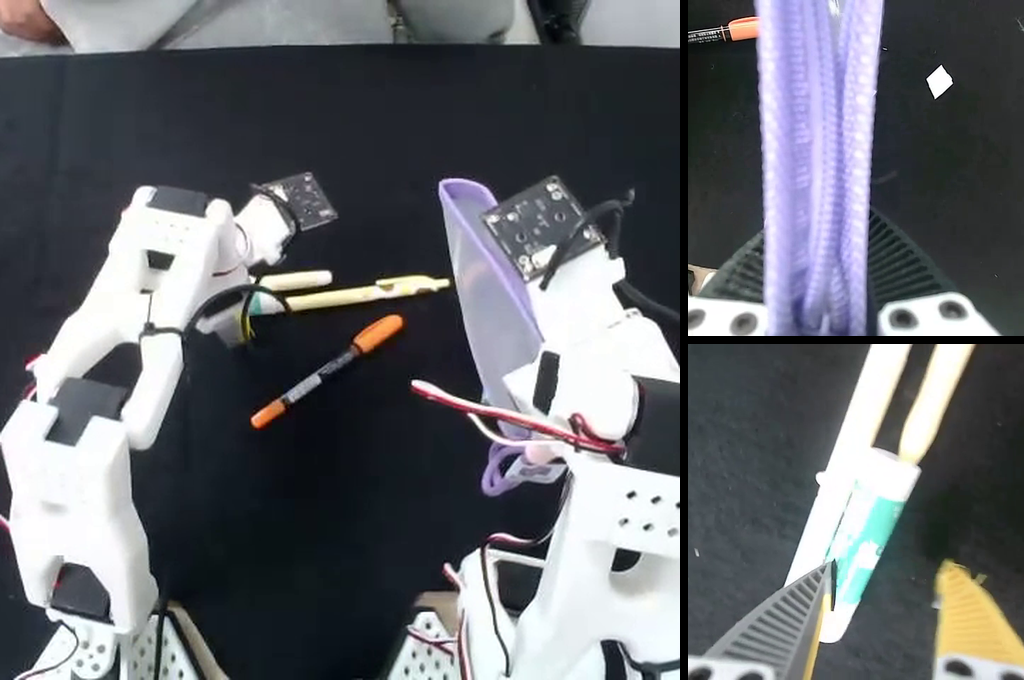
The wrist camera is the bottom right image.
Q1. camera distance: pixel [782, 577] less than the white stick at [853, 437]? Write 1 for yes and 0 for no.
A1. 0

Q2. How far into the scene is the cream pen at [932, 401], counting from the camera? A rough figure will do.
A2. 113 millimetres.

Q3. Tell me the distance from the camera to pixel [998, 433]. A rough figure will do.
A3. Close to 115 millimetres.

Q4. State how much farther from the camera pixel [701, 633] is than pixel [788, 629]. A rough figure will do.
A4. Roughly 67 millimetres farther from the camera.

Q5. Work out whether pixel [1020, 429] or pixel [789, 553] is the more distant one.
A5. Probably pixel [789, 553].

